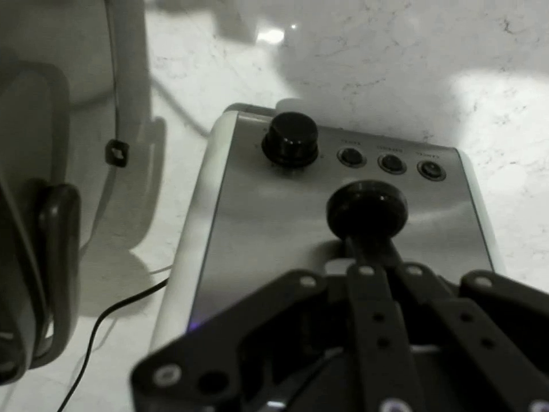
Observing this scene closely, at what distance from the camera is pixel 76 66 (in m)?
0.163

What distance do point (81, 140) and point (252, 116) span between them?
0.091m

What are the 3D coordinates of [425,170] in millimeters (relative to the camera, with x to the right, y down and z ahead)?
(82, -19, 225)

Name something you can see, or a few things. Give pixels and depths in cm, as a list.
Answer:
- black lever (367, 207): 16.2 cm
- dial (291, 139): 20.6 cm

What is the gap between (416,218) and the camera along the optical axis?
0.668 feet

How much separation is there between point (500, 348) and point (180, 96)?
0.754 ft

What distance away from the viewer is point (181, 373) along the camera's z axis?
8.6 cm

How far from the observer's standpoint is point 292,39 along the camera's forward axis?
0.230 m

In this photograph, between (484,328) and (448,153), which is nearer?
(484,328)

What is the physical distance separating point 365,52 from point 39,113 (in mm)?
166

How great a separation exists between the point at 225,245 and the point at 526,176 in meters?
0.229

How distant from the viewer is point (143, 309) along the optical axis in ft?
1.620

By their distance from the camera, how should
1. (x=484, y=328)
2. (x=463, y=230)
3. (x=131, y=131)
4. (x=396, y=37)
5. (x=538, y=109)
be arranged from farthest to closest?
1. (x=131, y=131)
2. (x=538, y=109)
3. (x=396, y=37)
4. (x=463, y=230)
5. (x=484, y=328)

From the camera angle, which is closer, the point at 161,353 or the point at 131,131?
the point at 161,353

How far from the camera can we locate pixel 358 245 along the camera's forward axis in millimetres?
147

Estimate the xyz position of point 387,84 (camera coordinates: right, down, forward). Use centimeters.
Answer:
(6.7, -7.2, 24.5)

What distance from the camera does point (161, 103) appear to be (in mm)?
269

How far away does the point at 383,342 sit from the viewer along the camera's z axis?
0.088 meters
